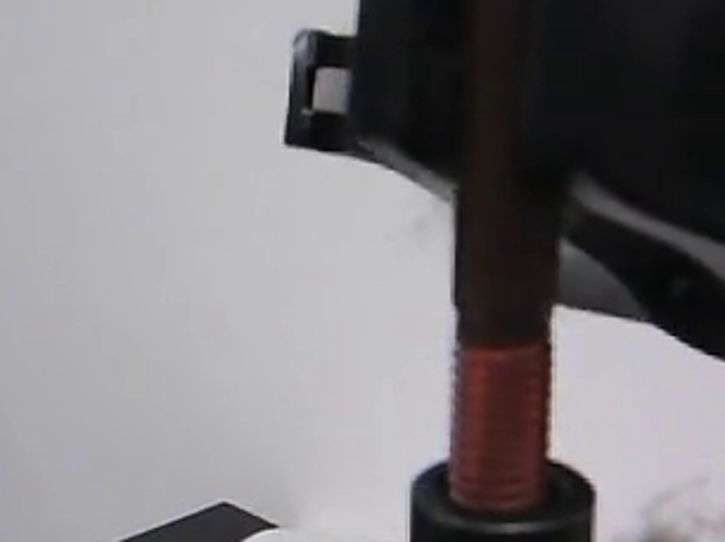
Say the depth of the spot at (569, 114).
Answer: 99 millimetres
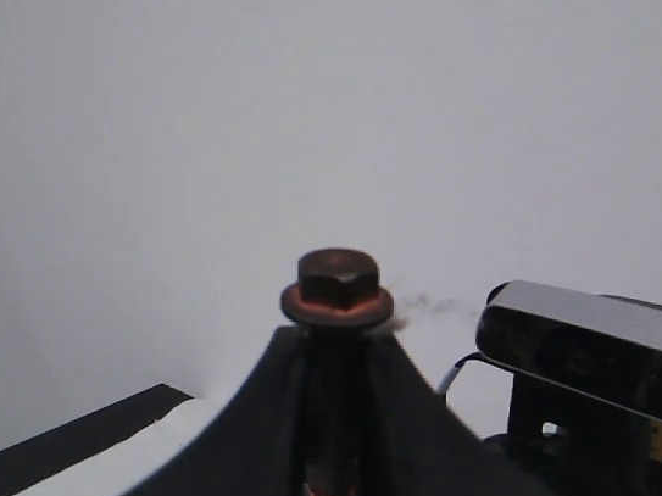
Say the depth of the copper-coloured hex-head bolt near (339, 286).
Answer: 108 millimetres
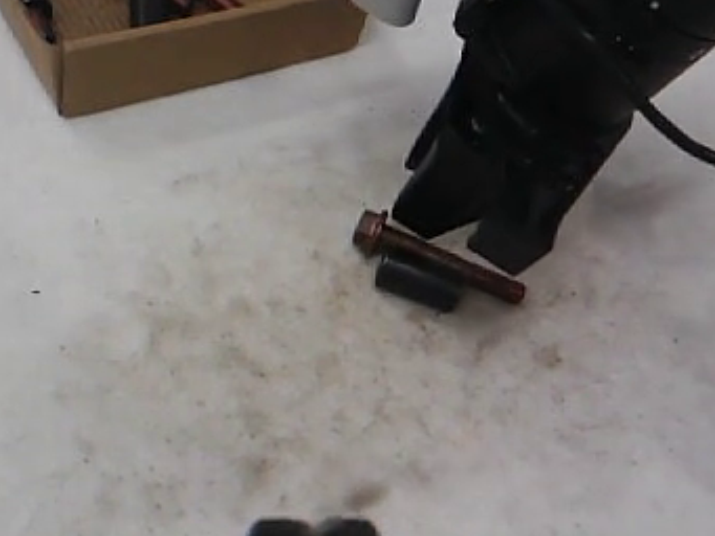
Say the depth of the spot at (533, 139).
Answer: 343 millimetres
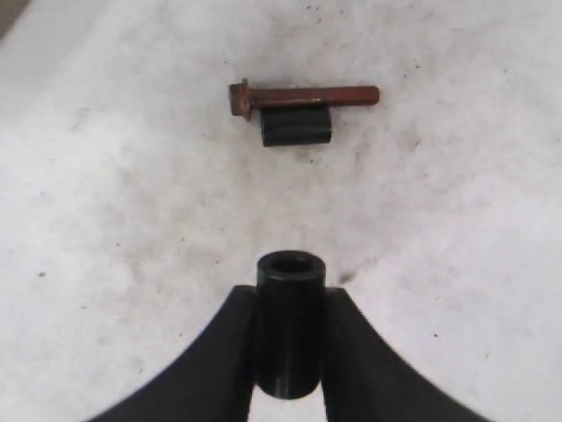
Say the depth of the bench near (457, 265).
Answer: 277 millimetres
